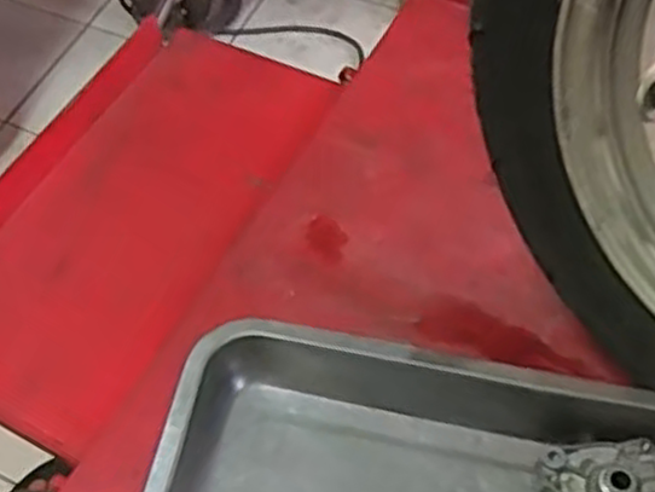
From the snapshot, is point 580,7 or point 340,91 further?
point 340,91

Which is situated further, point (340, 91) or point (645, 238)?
point (340, 91)

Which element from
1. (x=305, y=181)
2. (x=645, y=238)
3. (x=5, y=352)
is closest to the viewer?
(x=645, y=238)

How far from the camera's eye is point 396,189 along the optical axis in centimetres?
64.5

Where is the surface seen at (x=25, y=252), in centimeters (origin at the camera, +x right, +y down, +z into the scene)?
(-21.5, 0.4, 61.1)

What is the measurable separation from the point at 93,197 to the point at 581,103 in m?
0.358

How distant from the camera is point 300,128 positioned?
0.682m

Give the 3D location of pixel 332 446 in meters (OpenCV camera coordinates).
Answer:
(0.003, 0.122, 0.522)

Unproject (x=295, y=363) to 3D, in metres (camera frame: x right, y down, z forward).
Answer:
(-0.020, 0.072, 0.533)

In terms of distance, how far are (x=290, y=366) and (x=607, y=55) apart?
0.803ft

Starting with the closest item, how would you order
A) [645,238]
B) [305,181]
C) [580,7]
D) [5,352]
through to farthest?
[580,7] < [645,238] < [5,352] < [305,181]

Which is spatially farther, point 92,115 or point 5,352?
point 92,115

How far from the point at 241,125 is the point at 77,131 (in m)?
0.128

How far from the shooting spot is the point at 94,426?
0.531 metres

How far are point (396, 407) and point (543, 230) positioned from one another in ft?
0.447

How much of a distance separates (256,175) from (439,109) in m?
0.149

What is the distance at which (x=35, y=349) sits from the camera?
22.49 inches

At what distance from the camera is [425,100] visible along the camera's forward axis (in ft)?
2.269

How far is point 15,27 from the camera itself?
47.64 inches

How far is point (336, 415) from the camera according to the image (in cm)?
53.2

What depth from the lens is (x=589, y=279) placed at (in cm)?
51.9

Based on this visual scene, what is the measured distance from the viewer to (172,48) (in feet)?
2.401

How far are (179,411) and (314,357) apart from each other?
9.4 centimetres
